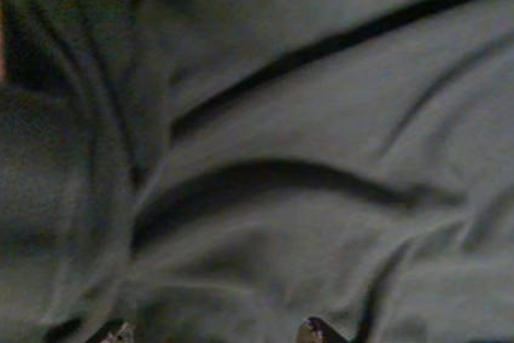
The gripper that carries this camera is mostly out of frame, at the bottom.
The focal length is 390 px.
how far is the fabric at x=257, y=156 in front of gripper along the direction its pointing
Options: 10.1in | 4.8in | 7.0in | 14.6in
4.8in
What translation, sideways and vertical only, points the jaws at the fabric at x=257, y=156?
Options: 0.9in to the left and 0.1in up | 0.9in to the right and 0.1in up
0.9in to the right and 0.1in up
